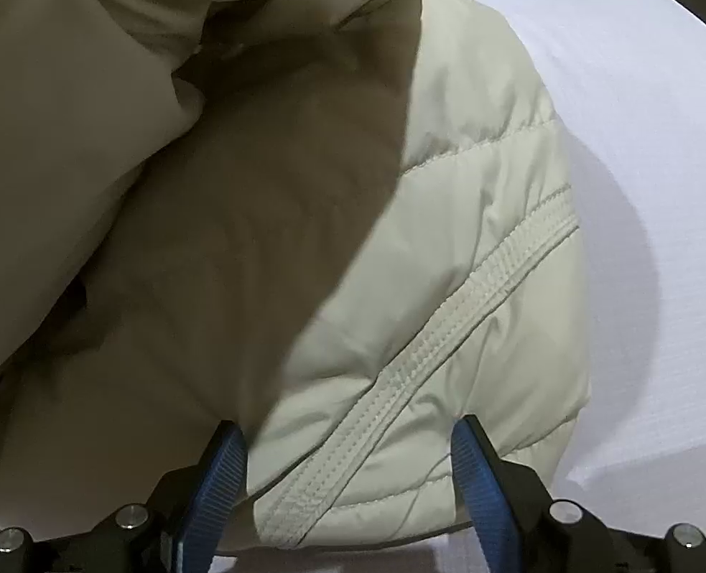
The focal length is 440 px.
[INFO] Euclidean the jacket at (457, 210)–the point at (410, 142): 0.02 m.
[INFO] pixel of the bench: Bench not found.
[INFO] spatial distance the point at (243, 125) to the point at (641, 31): 0.35 m.
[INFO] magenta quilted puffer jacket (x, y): Magenta quilted puffer jacket not found.
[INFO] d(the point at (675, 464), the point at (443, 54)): 0.17 m.
